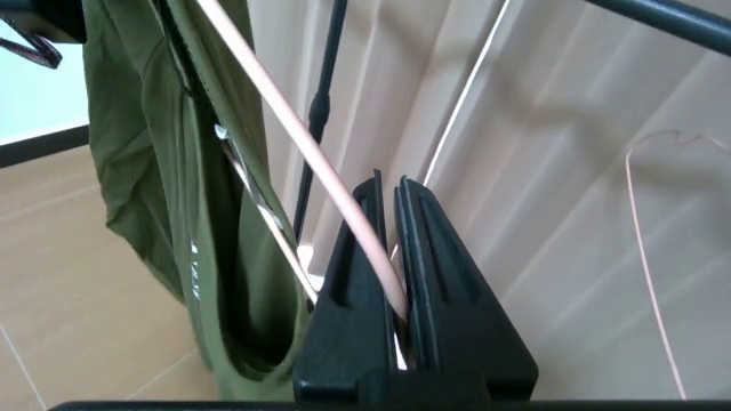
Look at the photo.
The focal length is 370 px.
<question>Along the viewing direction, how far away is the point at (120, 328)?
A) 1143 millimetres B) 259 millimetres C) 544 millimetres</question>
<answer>A)</answer>
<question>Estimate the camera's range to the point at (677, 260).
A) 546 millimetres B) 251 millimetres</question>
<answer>A)</answer>
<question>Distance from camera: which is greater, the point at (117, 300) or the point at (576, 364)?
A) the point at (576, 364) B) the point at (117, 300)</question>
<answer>B)</answer>
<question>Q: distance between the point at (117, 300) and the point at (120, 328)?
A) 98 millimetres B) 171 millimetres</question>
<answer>A)</answer>
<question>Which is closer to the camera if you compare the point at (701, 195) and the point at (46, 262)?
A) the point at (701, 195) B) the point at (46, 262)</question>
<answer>A)</answer>
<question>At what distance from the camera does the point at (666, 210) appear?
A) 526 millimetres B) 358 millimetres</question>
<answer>A)</answer>
